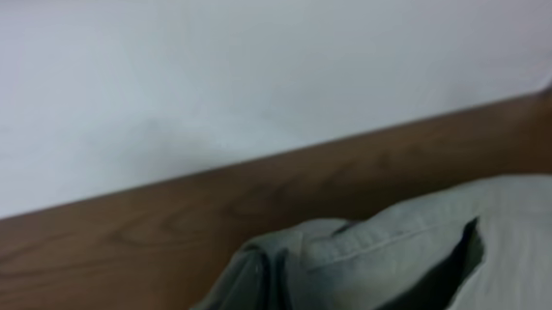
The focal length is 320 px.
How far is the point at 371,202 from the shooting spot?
602mm

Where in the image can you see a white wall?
[252,70]

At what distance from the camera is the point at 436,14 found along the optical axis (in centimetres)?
55.1

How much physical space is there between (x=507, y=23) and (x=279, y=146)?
20.44 inches

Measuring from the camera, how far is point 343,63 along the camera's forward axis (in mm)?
561

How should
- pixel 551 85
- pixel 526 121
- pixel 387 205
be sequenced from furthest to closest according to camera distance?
1. pixel 551 85
2. pixel 526 121
3. pixel 387 205

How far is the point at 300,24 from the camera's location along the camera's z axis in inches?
18.80

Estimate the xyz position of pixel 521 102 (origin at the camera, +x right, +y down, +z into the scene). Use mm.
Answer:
(654, -139, 833)

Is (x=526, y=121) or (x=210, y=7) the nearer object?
(x=210, y=7)

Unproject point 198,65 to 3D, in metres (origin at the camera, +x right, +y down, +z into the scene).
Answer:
(-0.116, -0.135, 0.470)

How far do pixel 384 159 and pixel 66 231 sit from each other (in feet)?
2.037

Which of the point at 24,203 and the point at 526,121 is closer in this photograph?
the point at 24,203

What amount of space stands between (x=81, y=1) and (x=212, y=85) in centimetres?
20.0

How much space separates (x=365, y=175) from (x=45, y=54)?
563 mm

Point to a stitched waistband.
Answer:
[373,239]

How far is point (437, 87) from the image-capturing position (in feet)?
2.293

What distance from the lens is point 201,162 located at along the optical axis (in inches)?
24.50

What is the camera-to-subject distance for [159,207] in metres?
0.572

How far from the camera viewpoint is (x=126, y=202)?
0.575 m
